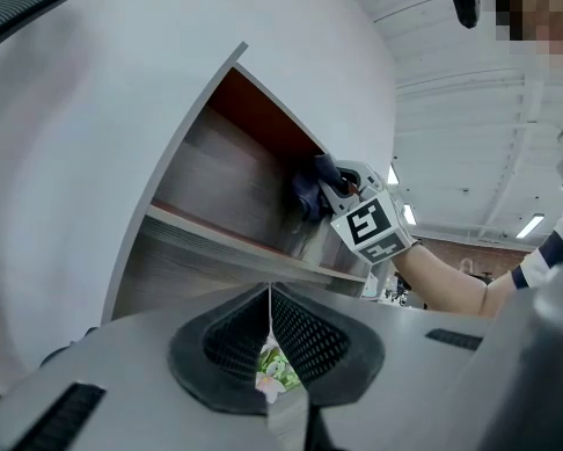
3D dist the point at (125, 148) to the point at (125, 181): 0.054 meters
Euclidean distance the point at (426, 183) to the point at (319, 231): 3.411 meters
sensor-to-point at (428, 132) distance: 1.636 meters
